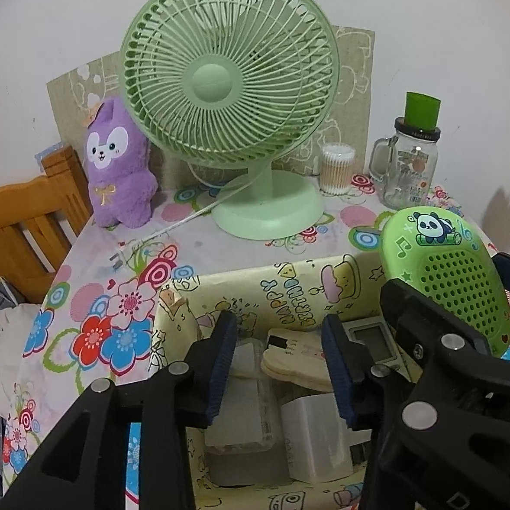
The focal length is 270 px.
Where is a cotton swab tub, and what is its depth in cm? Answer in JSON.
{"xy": [336, 167], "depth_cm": 40.1}
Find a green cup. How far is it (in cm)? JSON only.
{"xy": [423, 112], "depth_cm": 29.1}
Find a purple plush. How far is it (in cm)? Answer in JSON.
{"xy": [117, 167], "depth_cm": 33.7}
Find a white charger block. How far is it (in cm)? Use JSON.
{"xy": [317, 436], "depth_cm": 12.3}
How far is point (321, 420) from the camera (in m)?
0.129
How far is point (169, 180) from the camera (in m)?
0.466
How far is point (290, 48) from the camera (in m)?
0.170
